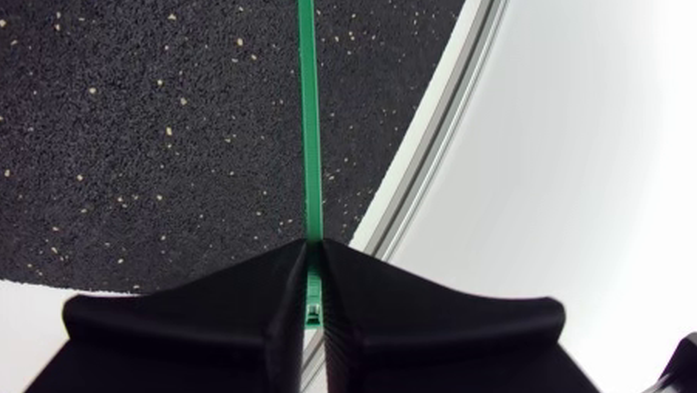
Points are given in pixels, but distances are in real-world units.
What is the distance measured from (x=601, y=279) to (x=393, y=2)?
1.625 feet

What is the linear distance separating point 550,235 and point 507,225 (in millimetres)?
76

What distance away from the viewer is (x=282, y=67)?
0.969ft

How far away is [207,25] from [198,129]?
8.5 cm

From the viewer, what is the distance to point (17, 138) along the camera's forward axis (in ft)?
0.508

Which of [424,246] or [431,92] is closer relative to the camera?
[431,92]

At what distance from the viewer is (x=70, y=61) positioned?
163mm

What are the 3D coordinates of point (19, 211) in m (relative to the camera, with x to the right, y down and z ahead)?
(-0.238, 0.021, 0.173)

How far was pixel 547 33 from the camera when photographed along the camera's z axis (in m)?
0.513

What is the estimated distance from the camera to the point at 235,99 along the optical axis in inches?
10.90

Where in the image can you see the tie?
(306,78)

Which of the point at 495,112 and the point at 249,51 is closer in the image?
the point at 249,51

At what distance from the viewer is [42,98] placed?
15.8 centimetres

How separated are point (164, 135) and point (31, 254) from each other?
0.508ft

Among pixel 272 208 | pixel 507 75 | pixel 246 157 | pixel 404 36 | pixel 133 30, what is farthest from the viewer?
pixel 507 75

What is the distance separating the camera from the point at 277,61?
0.288 metres

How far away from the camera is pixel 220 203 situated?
12.48 inches

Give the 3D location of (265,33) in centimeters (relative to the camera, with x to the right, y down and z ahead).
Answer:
(-6.9, -13.6, 26.6)
